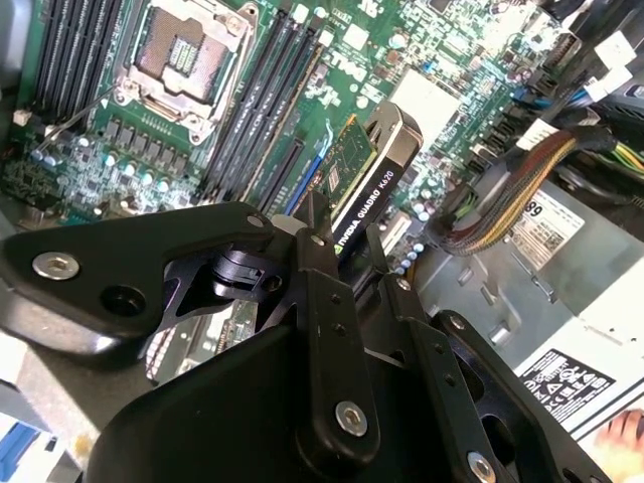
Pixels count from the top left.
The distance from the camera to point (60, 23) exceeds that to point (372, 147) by twelve centimetres.
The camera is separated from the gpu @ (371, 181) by thirteen centimetres.
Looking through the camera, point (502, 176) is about twenty-nine centimetres away.
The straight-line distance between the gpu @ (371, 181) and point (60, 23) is twenty-five centimetres.
